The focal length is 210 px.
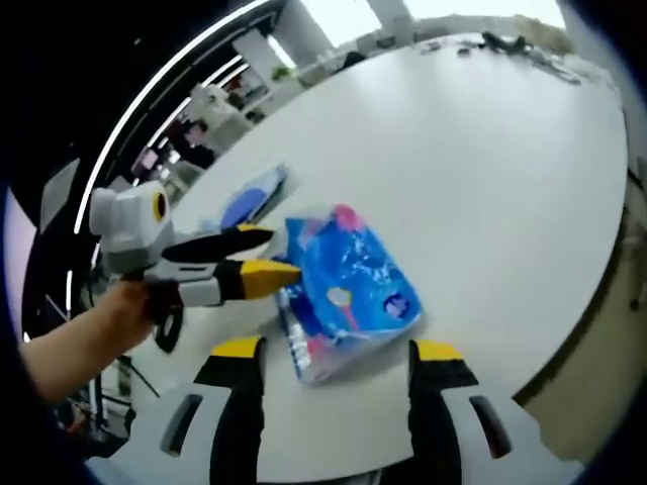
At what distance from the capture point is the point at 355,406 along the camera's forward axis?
0.116 meters

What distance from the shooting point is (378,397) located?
114 millimetres

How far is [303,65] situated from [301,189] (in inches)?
215.62

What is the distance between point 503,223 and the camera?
5.16 inches

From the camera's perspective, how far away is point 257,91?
4037 mm

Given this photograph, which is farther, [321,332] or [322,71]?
[322,71]

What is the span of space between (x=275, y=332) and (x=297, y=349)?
0.035 metres

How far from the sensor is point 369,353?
13.5 centimetres

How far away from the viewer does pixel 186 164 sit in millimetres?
1882

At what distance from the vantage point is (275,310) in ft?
0.647

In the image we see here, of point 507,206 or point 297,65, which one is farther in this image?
point 297,65

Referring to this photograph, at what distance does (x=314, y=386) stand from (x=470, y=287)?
134 mm

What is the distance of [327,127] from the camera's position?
0.397 metres

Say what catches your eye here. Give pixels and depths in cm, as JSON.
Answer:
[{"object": "blue crinkled pack", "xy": [344, 294], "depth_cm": 15.0}]

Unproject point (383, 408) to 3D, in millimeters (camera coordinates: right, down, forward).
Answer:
(32, 105, 108)

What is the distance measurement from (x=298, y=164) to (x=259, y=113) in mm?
2995

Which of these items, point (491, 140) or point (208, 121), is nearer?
point (491, 140)

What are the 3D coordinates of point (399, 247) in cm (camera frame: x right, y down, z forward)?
(5.4, 0.0, 17.1)
